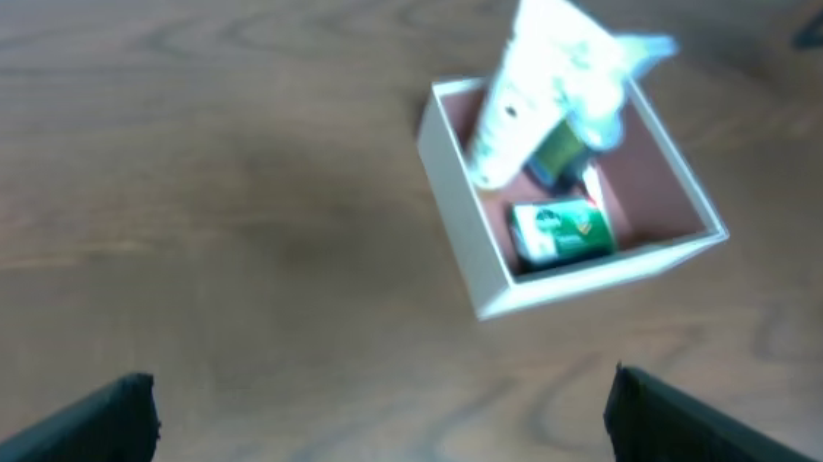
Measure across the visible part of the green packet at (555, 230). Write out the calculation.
Actual size ≈ 9.4 cm
Edge pixels: (512, 239), (608, 221)
Size in the image = √((608 − 512)² + (239 − 221)²) = 98 px
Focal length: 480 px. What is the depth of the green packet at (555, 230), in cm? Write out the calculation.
Distance from the camera = focal length × actual size ÷ size in the image = 480 × 9.4 ÷ 98 = 46.0 cm
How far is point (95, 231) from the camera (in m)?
0.43
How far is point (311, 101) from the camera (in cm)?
50.9
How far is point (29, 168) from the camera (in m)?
0.45
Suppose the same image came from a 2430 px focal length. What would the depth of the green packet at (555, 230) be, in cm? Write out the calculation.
Distance from the camera = focal length × actual size ÷ size in the image = 2430 × 9.4 ÷ 98 = 233.1 cm
